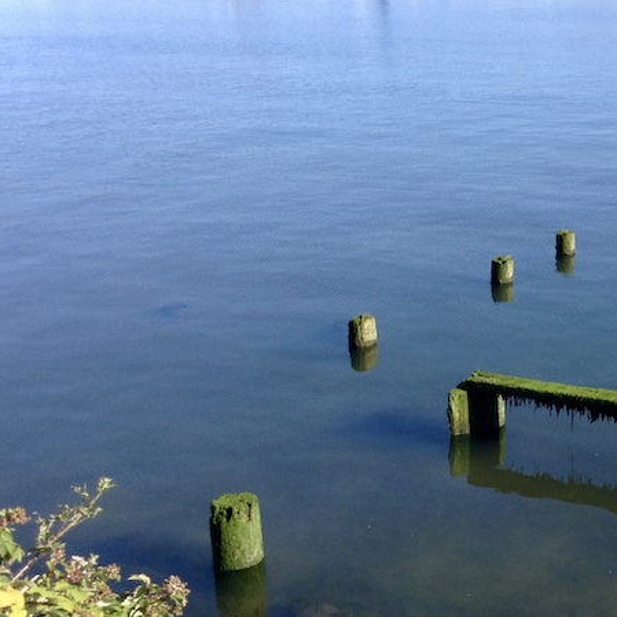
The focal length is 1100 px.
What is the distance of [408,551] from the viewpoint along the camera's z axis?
14.4 metres

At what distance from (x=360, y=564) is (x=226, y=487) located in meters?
2.93

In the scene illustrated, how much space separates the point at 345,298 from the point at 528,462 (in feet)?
27.8

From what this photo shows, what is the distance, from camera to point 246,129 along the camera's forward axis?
147 ft

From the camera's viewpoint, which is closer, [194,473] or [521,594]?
[521,594]

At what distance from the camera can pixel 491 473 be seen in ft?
53.3

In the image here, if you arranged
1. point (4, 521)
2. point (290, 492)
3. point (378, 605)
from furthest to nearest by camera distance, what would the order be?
point (290, 492)
point (378, 605)
point (4, 521)

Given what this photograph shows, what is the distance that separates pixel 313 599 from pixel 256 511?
130cm

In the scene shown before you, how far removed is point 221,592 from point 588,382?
833 centimetres

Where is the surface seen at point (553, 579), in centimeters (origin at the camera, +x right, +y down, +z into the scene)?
(311, 345, 1363)

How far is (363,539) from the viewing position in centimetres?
1474

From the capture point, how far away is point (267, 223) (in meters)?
30.4

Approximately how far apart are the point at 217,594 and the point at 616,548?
5.28 metres

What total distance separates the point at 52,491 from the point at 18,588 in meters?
10.6

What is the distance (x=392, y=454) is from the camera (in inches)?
670

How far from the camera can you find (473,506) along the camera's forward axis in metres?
15.5

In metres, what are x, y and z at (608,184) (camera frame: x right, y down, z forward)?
(9.09, -3.76, 33.06)

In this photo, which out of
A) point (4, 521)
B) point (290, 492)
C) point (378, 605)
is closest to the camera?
point (4, 521)

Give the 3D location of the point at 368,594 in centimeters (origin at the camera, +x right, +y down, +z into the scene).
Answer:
(75, 356, 1347)

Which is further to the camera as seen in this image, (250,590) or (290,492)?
(290,492)

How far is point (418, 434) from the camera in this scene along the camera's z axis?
57.7 feet

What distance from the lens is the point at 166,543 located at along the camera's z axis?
48.4 feet

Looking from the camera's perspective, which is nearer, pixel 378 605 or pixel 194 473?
pixel 378 605
